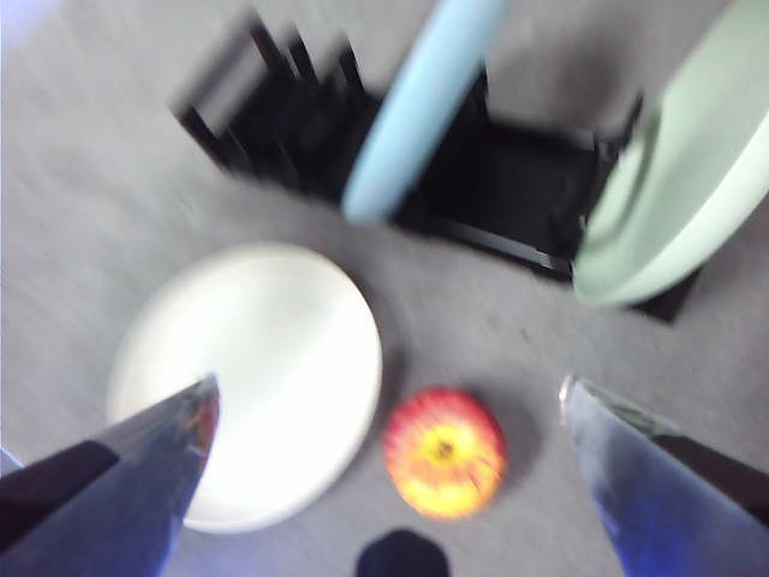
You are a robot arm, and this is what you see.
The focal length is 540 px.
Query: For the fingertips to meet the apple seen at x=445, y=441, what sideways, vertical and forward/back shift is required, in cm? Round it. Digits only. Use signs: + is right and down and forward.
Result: (+3, +11, +13)
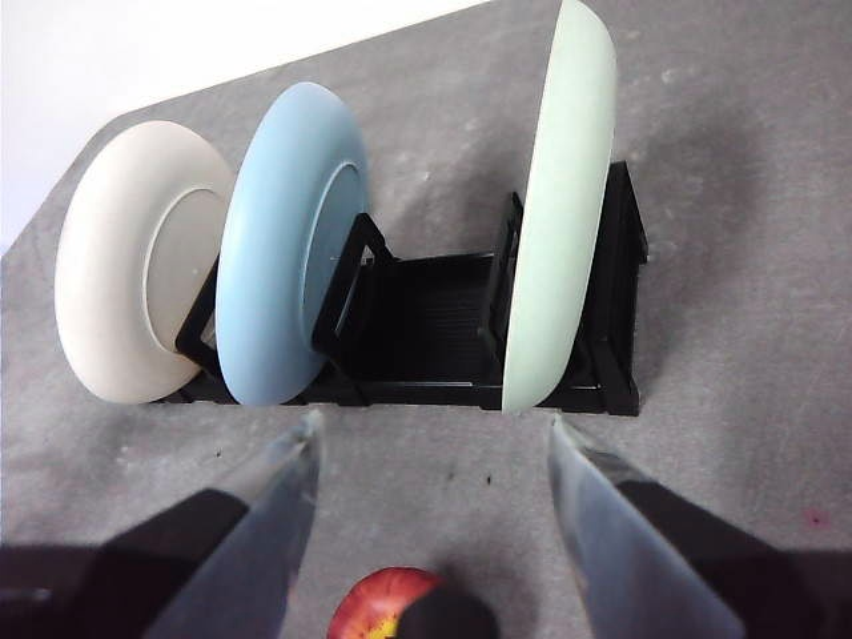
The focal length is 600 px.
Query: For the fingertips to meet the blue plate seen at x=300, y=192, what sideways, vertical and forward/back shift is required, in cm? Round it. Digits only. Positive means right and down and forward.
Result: (-7, -2, +18)
